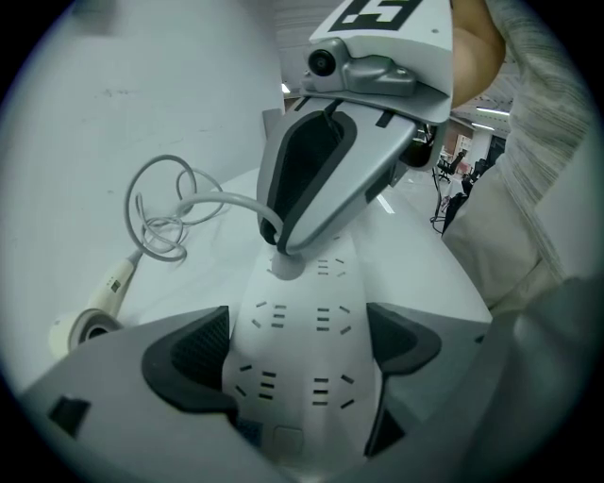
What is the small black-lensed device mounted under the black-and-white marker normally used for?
Capturing images or video
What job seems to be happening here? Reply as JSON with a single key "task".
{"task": "handling the cord of a handheld device"}
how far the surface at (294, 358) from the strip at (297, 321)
24 mm
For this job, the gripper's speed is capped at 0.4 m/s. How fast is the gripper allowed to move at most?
0.4 m/s
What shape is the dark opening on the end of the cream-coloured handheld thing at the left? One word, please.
Round
